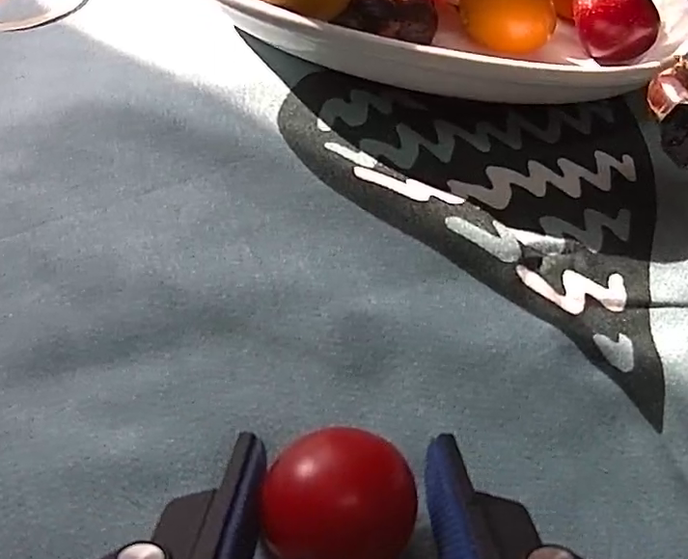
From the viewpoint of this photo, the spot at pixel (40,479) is 0.118 meters away.
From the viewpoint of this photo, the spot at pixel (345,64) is 0.191 meters away.
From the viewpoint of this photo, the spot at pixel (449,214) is 0.175 meters away.
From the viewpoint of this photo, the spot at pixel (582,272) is 0.169 meters away.
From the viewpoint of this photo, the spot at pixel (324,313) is 0.152 meters away.
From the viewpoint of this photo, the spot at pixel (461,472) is 0.106 meters away.
